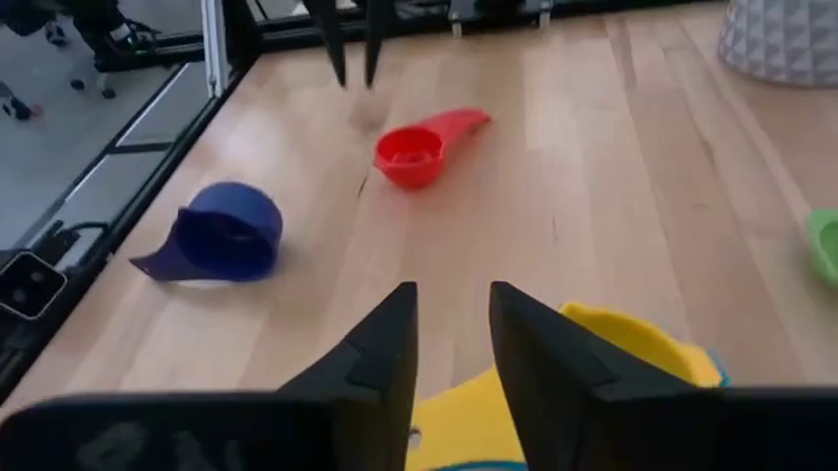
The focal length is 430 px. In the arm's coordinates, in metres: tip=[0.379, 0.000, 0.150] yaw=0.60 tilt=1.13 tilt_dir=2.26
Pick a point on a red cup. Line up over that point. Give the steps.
Red cup: at (409, 155)
Where the gripper would land: (487, 442)
Gap right in the picture ~ -0.044 m
Gap up in the picture ~ 0.254 m
Picture right, in the arm's axes = (cos(yaw), sin(yaw)) = (cos(0.60), sin(0.60)) = (0.825, 0.565)
Picture up, in the arm's axes = (-sin(yaw), cos(yaw)) = (-0.565, 0.825)
Move = gap right * picture right + gap up * picture up = -0.044 * (0.825, 0.565) + 0.254 * (-0.565, 0.825) = (-0.180, 0.185) m
New position = tip + move = (0.379, 0.000) + (-0.180, 0.185) = (0.199, 0.185) m
Length of the move = sqrt((-0.180)**2 + 0.185**2) = 0.258 m
Lined up before moving (within 0.02 m)? 0.258 >= 0.02, so no
